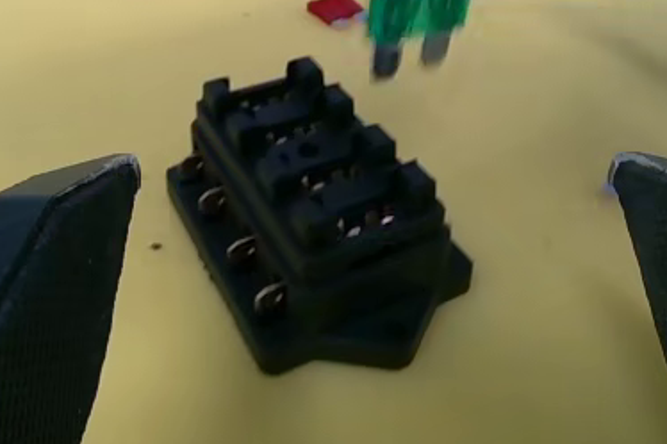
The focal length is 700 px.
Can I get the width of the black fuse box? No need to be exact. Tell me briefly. It's about 5 centimeters across.
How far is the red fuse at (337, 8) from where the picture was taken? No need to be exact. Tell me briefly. I'd estimate 26 centimeters.
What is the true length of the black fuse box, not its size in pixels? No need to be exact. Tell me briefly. It's about 7 centimeters long.
